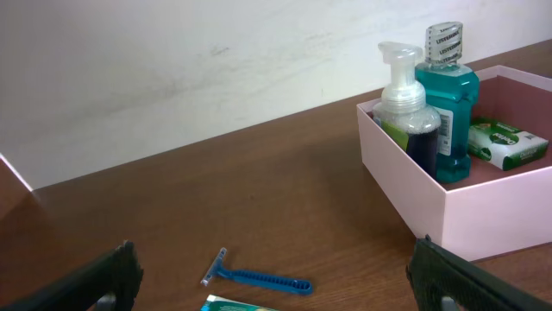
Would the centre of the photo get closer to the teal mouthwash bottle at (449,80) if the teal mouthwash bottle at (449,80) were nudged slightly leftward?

Yes

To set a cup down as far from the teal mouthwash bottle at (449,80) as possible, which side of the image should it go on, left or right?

Left

